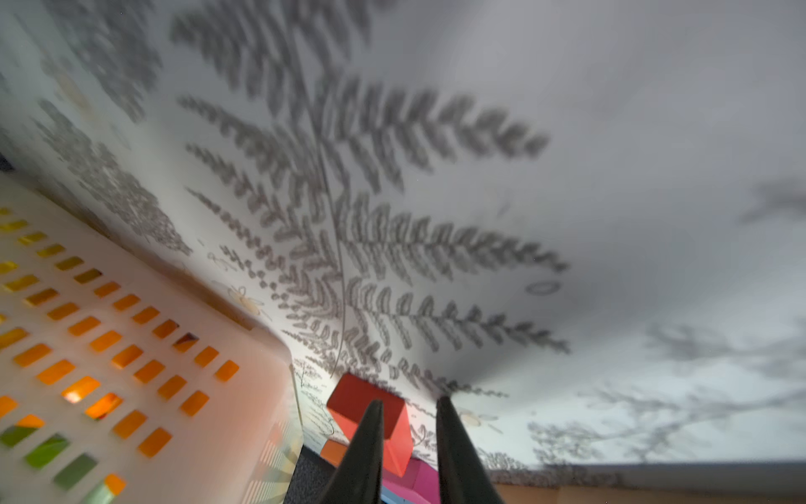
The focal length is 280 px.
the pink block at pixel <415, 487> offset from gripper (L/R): 0.4 cm right.
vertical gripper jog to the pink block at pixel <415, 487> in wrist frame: 9.7 cm down.
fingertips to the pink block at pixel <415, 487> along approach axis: 2.7 cm.
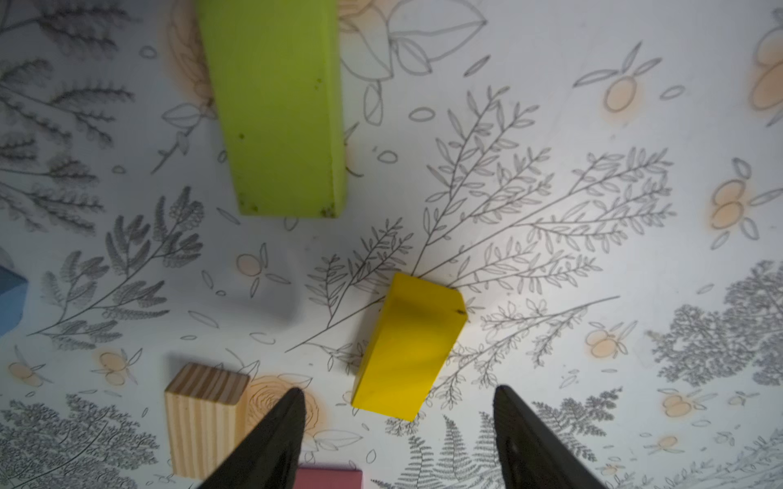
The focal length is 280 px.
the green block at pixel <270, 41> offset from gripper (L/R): 2.9 cm left.
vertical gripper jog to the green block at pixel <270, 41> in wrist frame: 9.8 cm up.
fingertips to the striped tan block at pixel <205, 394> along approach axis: 1.4 cm.
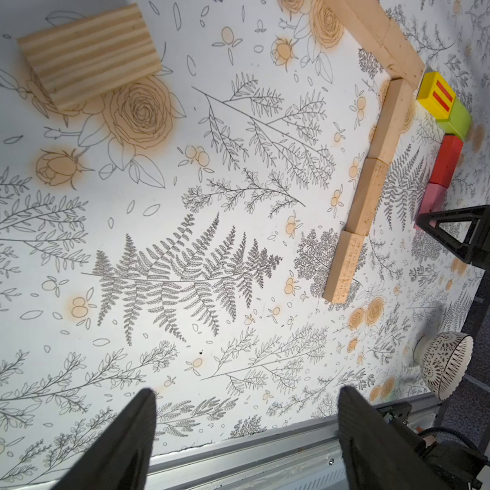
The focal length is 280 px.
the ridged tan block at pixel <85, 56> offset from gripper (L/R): 7.9 cm left.
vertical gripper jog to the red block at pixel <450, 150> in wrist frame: 2.7 cm up.
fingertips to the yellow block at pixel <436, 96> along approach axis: 28.5 cm.
